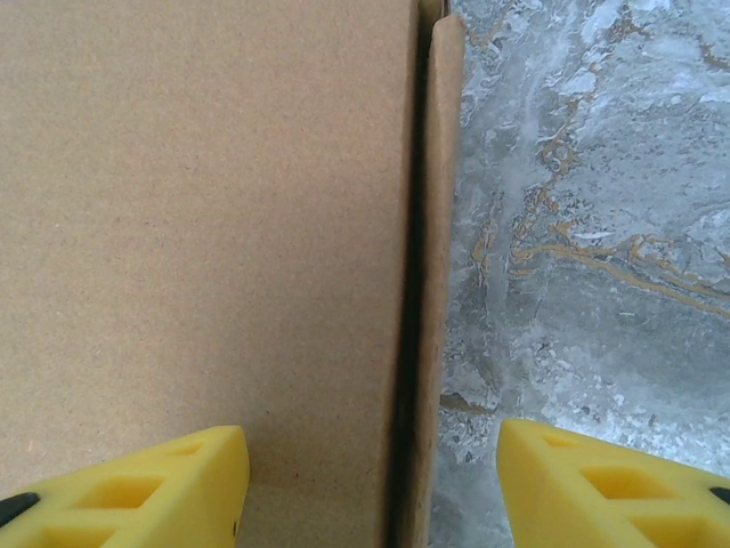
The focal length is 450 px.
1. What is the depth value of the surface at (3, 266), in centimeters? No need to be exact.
12
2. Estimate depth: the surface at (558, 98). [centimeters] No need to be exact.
14
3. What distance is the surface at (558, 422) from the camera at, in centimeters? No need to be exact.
14
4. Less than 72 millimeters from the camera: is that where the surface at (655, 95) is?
No.
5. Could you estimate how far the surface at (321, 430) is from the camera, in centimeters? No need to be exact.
11
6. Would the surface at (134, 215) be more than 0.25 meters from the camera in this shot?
No.
